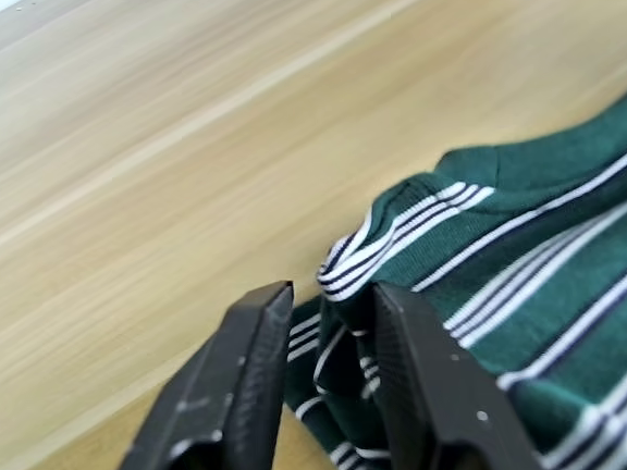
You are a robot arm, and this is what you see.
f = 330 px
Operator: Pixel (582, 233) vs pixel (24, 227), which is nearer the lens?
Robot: pixel (582, 233)
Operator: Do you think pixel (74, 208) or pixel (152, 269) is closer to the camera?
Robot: pixel (152, 269)
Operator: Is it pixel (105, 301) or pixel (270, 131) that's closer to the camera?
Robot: pixel (105, 301)
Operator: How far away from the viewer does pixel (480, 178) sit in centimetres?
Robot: 10.5
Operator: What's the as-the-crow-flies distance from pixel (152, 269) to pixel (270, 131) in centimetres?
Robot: 8.8
